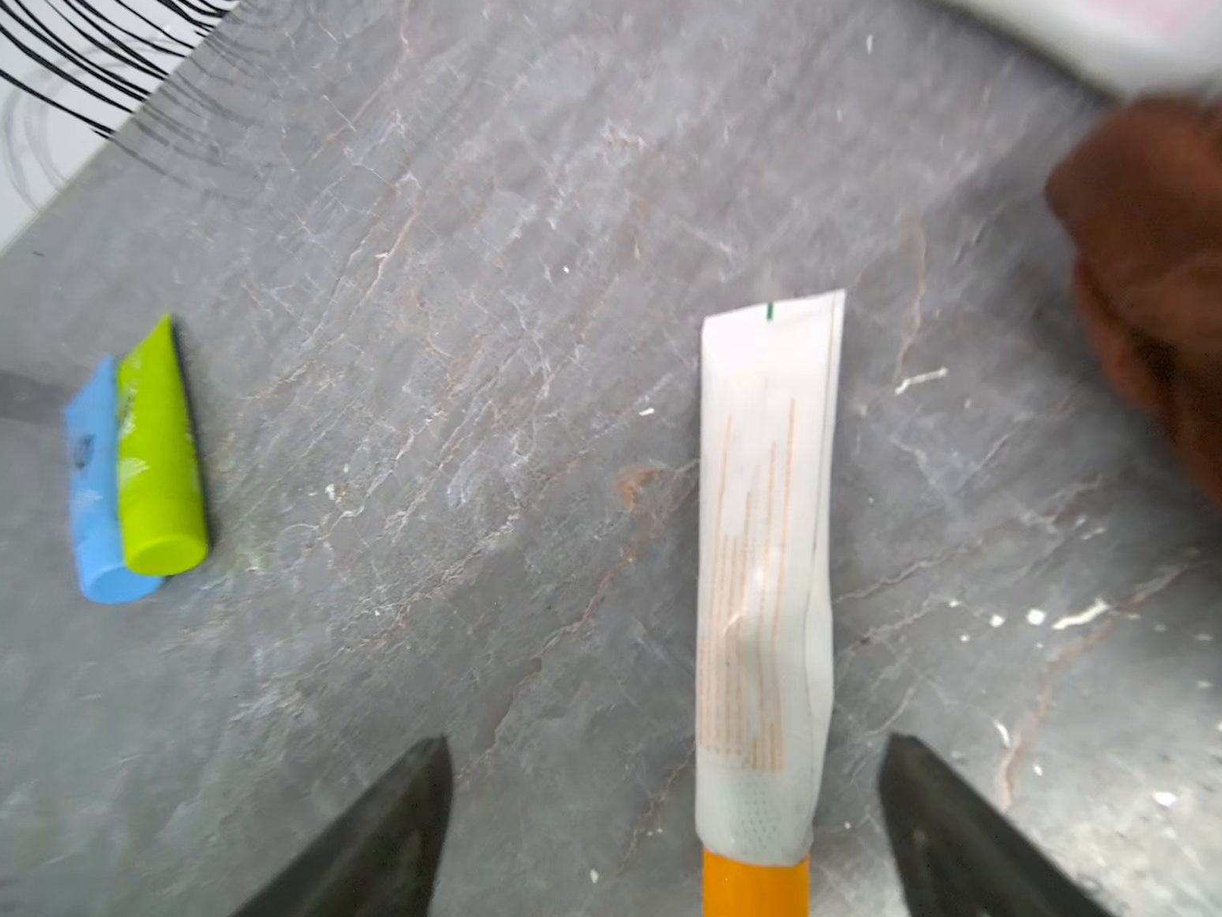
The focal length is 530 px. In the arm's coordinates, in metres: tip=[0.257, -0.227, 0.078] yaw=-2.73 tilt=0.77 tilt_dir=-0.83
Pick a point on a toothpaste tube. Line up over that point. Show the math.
Toothpaste tube: pixel (766, 559)
Where the gripper would land: (719, 709)
Offset right in the image ≈ 0.014 m
Offset up in the image ≈ 0.037 m
Image right, in the arm's axes = (cos(yaw), sin(yaw)) = (cos(-2.73), sin(-2.73)) = (-0.916, -0.400)
Image up, in the arm's axes = (-sin(yaw), cos(yaw)) = (0.400, -0.916)
Move = offset right * image right + offset up * image up = 0.014 * (-0.916, -0.400) + 0.037 * (0.400, -0.916) = (0.002, -0.039) m
New position = tip + move = (0.257, -0.227) + (0.002, -0.039) = (0.259, -0.266) m
Distance to move = sqrt(0.002^2 + (-0.039)^2) = 0.039 m
Already lined up (within 0.02 m)? 0.039 >= 0.02, so no
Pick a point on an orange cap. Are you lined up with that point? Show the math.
Orange cap: pixel (755, 886)
Where the gripper would land: (719, 709)
Offset right in the image ≈ 0.008 m
Offset up in the image ≈ -0.037 m
Image right, in the arm's axes = (cos(yaw), sin(yaw)) = (cos(-2.73), sin(-2.73)) = (-0.916, -0.400)
Image up, in the arm's axes = (-sin(yaw), cos(yaw)) = (0.400, -0.916)
Move = offset right * image right + offset up * image up = 0.008 * (-0.916, -0.400) + (-0.037) * (0.400, -0.916) = (-0.022, 0.031) m
New position = tip + move = (0.257, -0.227) + (-0.022, 0.031) = (0.235, -0.196) m
Distance to move = sqrt((-0.022)^2 + 0.031^2) = 0.038 m
Lined up (within 0.02 m)? 0.038 >= 0.02, so no
